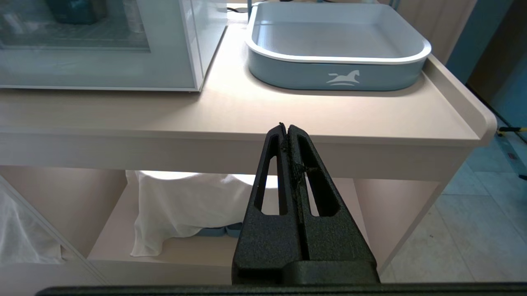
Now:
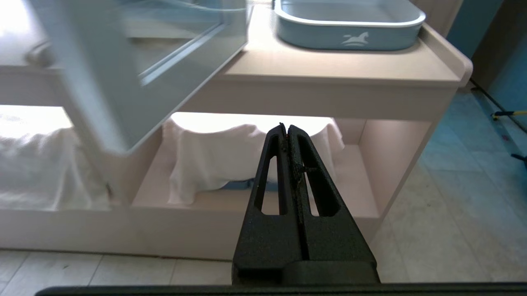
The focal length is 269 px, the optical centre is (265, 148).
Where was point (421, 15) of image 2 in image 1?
[426, 45]
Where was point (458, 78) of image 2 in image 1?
[478, 136]
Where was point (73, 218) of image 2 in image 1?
[22, 270]
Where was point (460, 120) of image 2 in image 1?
hidden
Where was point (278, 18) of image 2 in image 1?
[249, 50]
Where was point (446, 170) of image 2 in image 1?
[449, 195]
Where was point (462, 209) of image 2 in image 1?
[468, 240]
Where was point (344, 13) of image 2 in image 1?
[333, 36]
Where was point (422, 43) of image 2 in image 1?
[427, 79]
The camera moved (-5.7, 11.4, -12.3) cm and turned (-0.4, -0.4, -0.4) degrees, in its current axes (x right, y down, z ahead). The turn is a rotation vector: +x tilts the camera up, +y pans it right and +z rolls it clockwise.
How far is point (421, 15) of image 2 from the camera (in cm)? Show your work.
Same point in image 1: (426, 45)
Lens distortion: small
With the camera's turn undone = (426, 45) rotated by (0.4, 0.4, 0.4) degrees = (430, 44)
Disparity in y = 44 - 15 = 29 px
Pixels from centre = 44 - 148 = -104 px
Depth = (focal length * move down - pixels from centre * move ahead) / disparity = (269 * 11.4 - (-104) * (-12.3)) / 29 = (3066.6 - 1279.2) / 29 = 1787.4 / 29 = 61.6 cm
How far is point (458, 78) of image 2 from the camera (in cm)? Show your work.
Same point in image 1: (478, 136)
Lens distortion: small
With the camera's turn undone = (478, 136) rotated by (0.4, 0.4, 0.4) degrees = (481, 136)
Disparity in y = 136 - 78 = 58 px
Pixels from centre = 136 - 148 = -12 px
Depth = (focal length * move down - pixels from centre * move ahead) / disparity = (269 * 11.4 - (-12) * (-12.3)) / 58 = (3066.6 - 147.6) / 58 = 2919 / 58 = 50.3 cm
